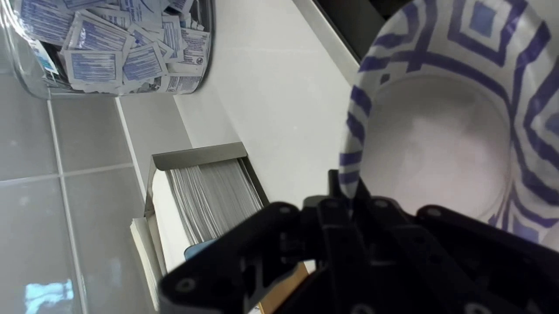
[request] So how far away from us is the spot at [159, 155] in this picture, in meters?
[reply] 0.362
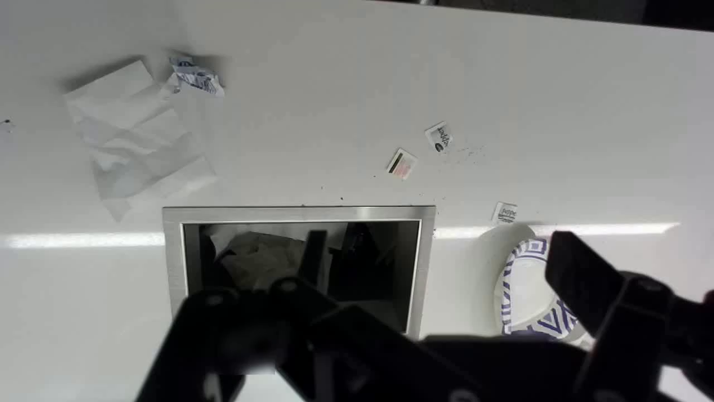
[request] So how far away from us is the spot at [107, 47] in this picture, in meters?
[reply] 0.352
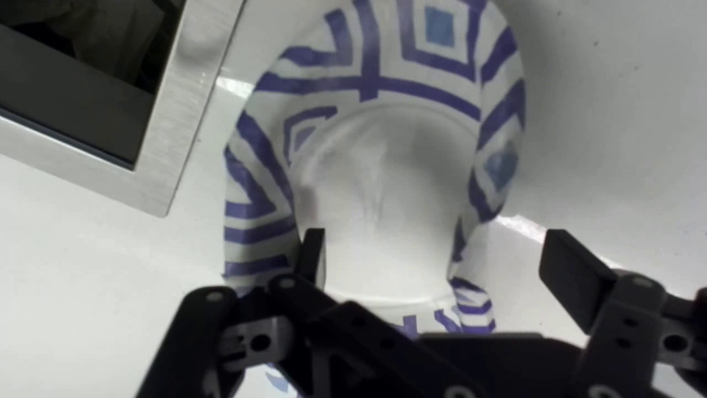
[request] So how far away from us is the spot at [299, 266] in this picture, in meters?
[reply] 0.127
